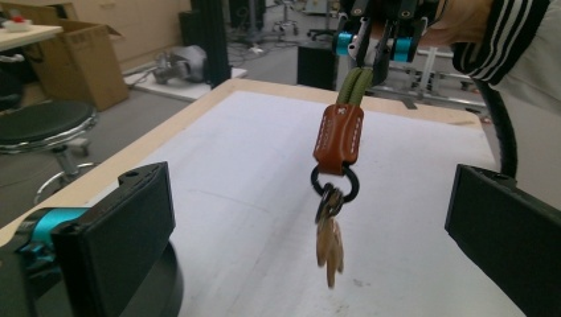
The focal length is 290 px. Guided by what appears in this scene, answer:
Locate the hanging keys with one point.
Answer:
(330, 248)

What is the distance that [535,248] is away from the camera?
6.3 cm

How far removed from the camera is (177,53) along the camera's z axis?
2269 mm

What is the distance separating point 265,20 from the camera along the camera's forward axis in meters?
3.965

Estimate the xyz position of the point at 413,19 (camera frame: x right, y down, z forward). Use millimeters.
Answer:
(93, -96, 198)

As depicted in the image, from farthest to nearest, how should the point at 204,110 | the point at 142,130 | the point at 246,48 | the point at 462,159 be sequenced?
1. the point at 246,48
2. the point at 142,130
3. the point at 204,110
4. the point at 462,159

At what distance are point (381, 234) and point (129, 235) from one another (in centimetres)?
30.4

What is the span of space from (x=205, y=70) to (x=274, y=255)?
2.327 metres

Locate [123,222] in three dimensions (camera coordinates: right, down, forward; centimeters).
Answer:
(-3.5, 1.4, 6.3)

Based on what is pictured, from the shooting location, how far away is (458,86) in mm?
2393

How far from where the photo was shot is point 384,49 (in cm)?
18.9

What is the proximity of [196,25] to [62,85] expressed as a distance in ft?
4.695

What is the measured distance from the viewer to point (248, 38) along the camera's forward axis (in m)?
3.531

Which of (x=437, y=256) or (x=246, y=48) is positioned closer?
(x=437, y=256)

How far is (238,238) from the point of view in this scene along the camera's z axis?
316 millimetres

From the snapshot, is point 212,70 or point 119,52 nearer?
point 212,70

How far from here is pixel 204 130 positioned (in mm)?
512
